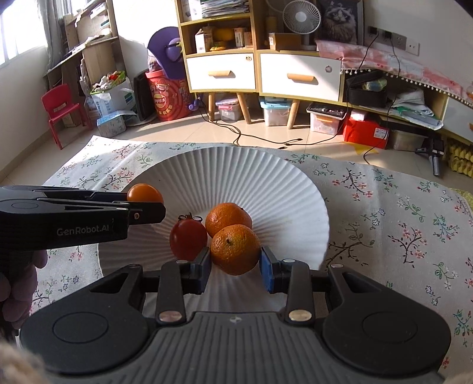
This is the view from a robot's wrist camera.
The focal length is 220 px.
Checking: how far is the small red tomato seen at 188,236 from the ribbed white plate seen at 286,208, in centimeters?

9.3cm

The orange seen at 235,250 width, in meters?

0.032m

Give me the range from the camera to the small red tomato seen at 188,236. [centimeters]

17.4cm

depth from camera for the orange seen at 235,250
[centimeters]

12.9cm

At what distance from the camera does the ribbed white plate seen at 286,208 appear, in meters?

0.201m

